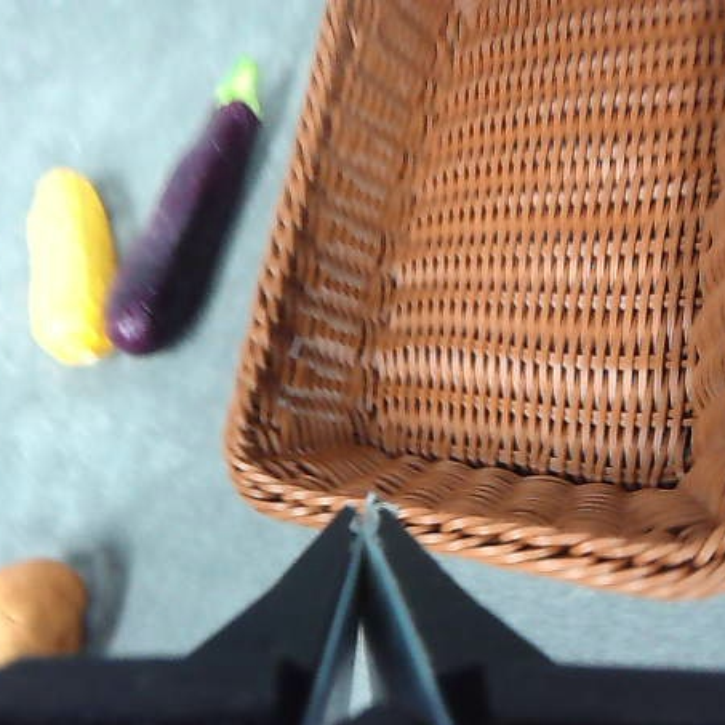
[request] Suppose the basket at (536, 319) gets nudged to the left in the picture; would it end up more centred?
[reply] yes
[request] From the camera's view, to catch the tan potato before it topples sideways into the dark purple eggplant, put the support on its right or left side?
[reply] right
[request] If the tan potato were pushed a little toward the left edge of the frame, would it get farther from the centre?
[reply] yes
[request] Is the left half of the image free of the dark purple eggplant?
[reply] no
